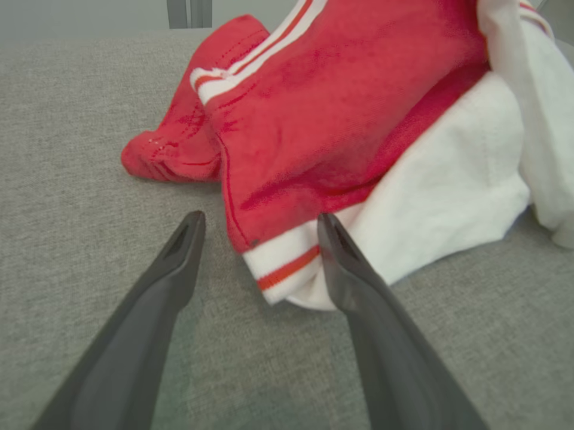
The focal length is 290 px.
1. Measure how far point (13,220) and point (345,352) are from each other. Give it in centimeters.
roughly 13.4cm
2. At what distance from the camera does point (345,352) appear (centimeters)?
roughly 10.2cm
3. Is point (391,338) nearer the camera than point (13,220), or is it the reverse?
point (391,338)
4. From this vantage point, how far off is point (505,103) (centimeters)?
roughly 12.1cm
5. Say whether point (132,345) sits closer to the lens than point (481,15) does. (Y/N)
Y
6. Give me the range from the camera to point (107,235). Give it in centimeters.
roughly 10.6cm
